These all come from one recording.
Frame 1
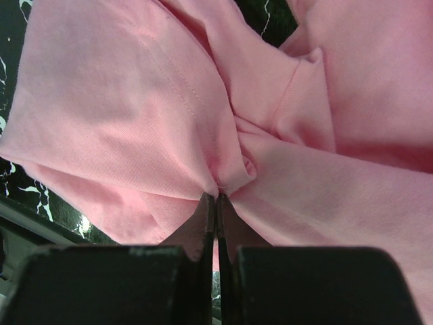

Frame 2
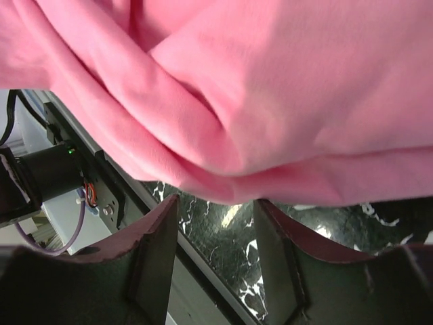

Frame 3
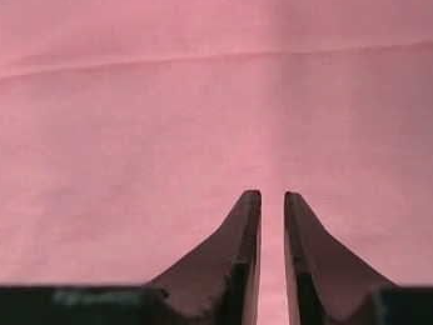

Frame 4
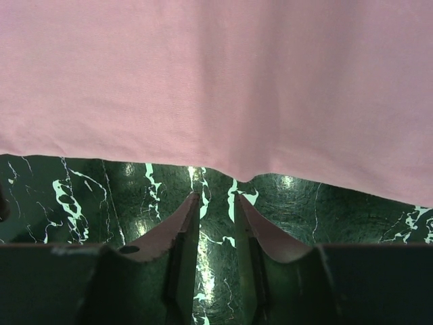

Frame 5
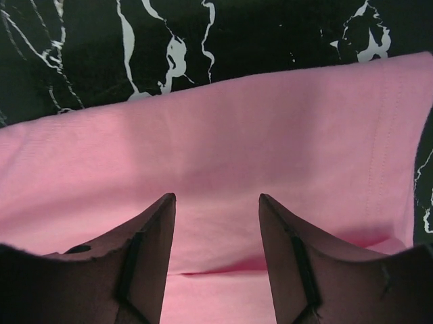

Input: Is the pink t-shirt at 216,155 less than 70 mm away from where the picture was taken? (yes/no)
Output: No.
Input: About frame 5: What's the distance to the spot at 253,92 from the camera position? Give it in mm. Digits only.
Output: 146
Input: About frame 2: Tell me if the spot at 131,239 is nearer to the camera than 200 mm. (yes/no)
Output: Yes.
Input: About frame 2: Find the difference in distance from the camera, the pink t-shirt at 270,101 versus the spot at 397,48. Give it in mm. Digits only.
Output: 22
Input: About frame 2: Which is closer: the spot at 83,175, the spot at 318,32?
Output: spot at 318,32
